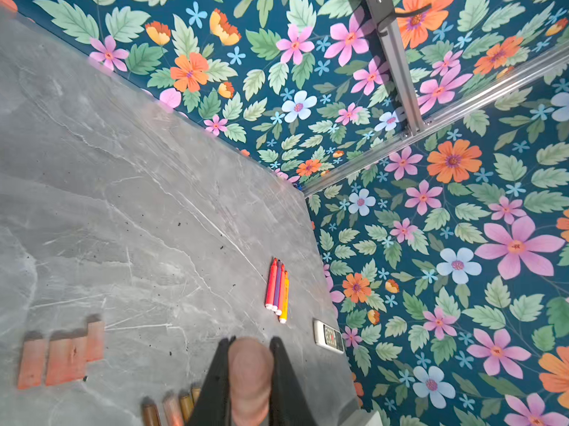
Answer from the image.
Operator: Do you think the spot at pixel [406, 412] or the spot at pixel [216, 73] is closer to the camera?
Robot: spot at pixel [216, 73]
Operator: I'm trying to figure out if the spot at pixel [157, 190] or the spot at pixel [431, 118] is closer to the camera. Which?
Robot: spot at pixel [157, 190]
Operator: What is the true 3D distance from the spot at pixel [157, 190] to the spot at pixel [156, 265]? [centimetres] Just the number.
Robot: 12.1
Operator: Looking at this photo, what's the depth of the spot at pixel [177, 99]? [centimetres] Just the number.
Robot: 48.4
